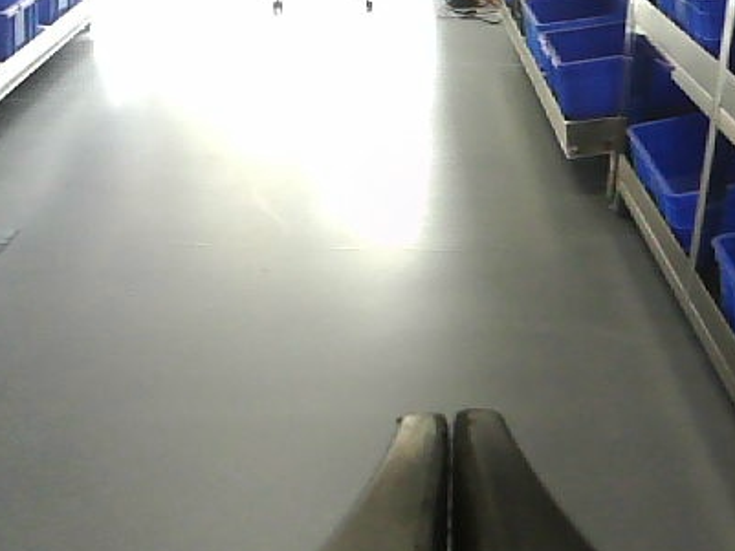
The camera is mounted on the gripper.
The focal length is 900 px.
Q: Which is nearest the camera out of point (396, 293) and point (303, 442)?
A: Point (303, 442)
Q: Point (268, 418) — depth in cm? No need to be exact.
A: 168 centimetres
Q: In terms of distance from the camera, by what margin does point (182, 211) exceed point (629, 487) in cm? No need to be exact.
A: 106 centimetres
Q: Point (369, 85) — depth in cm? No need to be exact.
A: 355 centimetres
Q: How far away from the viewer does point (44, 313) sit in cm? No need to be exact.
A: 204 centimetres
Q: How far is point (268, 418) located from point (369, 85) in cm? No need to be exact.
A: 213 centimetres
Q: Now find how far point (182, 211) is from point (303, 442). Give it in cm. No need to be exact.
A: 109 centimetres
